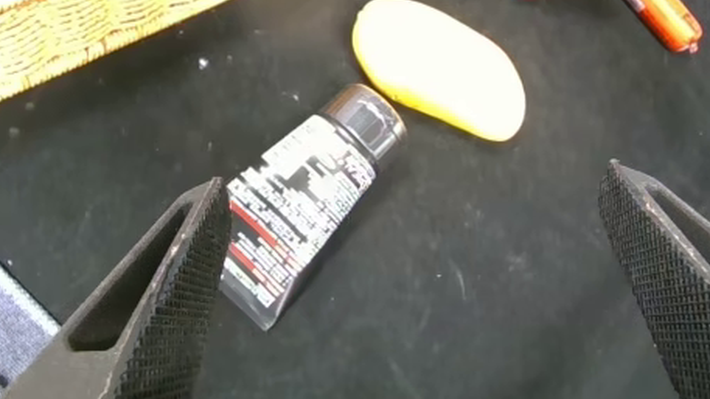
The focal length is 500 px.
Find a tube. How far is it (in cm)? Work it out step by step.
Pixel: (295, 193)
Endpoints: (224, 294), (367, 88)
Size in pixels = sqrt((367 - 224)^2 + (294 - 88)^2) = 251 px
Real size ≈ 13.2 cm
Distance = focal length * real size / size in pixels = 500 * 13.2 / 251 = 26.3 cm
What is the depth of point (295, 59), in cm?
31.1
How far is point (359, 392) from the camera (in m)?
0.262
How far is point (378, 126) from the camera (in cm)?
26.7
